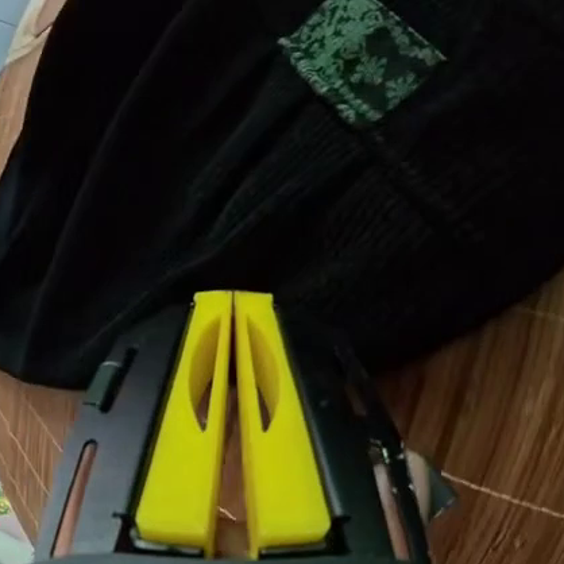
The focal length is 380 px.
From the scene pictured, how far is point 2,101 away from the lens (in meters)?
0.942

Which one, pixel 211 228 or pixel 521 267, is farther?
pixel 211 228

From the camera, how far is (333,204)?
0.782 ft

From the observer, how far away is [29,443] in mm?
552

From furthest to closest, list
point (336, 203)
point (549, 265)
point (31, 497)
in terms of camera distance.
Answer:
point (31, 497) → point (336, 203) → point (549, 265)

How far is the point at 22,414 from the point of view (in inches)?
22.78

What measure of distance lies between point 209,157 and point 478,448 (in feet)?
0.944

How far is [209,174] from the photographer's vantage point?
0.303 m

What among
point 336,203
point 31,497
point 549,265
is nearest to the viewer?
point 549,265

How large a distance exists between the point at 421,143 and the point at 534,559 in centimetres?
24.5

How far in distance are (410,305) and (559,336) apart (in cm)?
8.3

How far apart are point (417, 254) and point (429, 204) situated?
28 mm

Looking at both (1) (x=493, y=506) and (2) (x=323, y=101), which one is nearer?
(1) (x=493, y=506)

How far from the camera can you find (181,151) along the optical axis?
0.330 meters

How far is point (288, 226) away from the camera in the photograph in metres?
0.256

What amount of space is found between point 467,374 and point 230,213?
19.5 cm

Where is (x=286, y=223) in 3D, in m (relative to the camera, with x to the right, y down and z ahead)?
(0.004, -0.040, 0.257)

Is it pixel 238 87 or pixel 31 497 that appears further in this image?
pixel 31 497

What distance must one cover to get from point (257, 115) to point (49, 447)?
0.564 metres

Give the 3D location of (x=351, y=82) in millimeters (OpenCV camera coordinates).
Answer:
(49, -133, 237)

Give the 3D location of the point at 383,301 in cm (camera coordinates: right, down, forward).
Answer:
(5.8, 1.1, 21.2)

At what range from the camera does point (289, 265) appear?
0.837 ft

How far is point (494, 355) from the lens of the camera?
18.8cm
